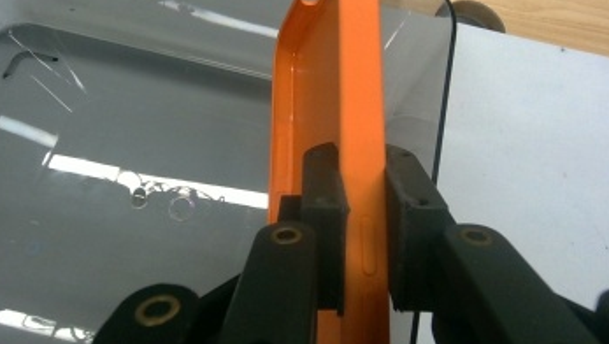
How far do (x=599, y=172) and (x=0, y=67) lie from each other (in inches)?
13.54

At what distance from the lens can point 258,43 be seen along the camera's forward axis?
0.738ft

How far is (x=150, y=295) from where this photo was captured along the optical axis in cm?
6.1

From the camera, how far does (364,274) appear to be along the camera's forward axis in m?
0.083

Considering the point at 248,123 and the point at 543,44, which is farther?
the point at 543,44

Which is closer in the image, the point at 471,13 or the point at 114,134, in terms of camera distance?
the point at 114,134

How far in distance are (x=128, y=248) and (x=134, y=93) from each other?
0.274 feet

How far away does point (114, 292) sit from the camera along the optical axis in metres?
0.185

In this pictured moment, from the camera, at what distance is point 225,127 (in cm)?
21.0

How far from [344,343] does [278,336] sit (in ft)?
0.114

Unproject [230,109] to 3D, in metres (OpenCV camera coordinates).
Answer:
(-0.041, -0.035, 0.213)

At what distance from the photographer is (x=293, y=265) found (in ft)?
0.207

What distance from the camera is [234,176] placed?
203 millimetres

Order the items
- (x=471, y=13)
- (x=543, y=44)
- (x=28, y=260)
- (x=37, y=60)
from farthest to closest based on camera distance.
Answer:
(x=471, y=13) → (x=543, y=44) → (x=37, y=60) → (x=28, y=260)

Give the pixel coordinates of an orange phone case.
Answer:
(336, 97)

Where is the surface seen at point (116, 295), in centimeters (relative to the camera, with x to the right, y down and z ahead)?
(-8.8, 5.8, 18.4)

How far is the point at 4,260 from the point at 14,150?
55mm

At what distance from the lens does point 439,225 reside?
0.073 m
